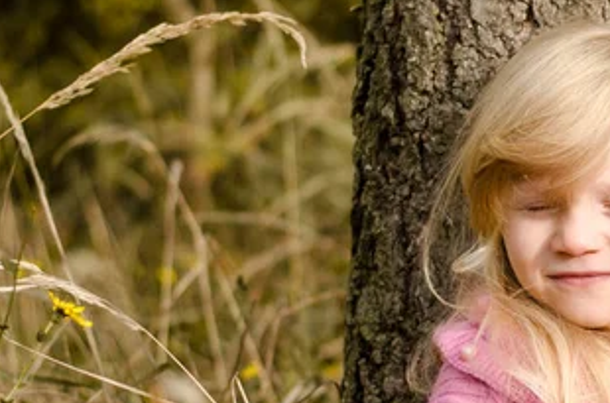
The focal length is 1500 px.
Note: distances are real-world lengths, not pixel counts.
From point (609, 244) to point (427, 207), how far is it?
35 centimetres

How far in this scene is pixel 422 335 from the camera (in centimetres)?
236

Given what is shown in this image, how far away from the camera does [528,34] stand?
230 cm

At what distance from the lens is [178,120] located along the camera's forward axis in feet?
20.2

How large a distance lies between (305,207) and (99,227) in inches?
39.5

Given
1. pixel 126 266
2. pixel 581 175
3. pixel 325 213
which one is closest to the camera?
pixel 581 175

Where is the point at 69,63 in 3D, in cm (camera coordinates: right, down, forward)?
(-101, -59, 655)

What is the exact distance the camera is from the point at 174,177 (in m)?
3.32

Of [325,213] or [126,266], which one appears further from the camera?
[325,213]

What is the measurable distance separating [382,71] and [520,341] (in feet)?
1.67

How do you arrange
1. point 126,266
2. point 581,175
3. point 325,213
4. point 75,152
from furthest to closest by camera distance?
point 75,152
point 325,213
point 126,266
point 581,175

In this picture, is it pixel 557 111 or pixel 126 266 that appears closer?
pixel 557 111

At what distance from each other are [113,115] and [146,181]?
52 centimetres

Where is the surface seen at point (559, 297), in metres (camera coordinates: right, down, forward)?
(0.37, 0.14, 2.13)

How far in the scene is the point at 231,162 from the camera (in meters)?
5.78

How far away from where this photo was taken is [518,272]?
2158 mm

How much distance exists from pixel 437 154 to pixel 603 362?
1.43ft

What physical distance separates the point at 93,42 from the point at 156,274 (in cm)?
217

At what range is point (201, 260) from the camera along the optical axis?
3.14m

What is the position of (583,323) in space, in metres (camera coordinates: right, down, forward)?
(0.40, 0.18, 2.13)

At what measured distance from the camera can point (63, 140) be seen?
6425 mm

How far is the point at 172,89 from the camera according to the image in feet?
20.6
